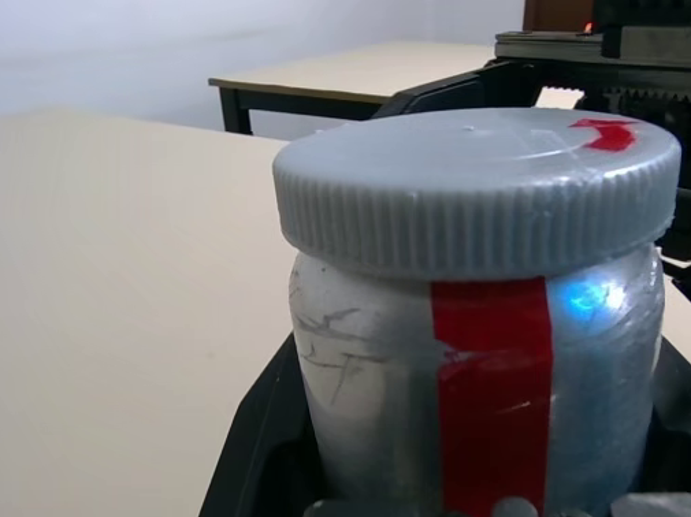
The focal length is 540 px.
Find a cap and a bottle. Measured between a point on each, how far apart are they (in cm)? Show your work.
Cap: at (465, 194), depth: about 6.0 cm
Bottle: at (476, 283), depth: about 6.6 cm
Offset in the image plane: about 1.0 cm
Depth offset = 6.6 - 6.0 = 0.6 cm
Total distance = sqrt(offset in the image plane^2 + depth offset^2) = sqrt(1.0^2 + 0.6^2) = 1.2 cm
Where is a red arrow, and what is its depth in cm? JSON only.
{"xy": [613, 140], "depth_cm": 7.6}
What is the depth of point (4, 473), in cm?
24.5
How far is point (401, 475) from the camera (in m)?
0.08
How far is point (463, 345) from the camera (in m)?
0.07
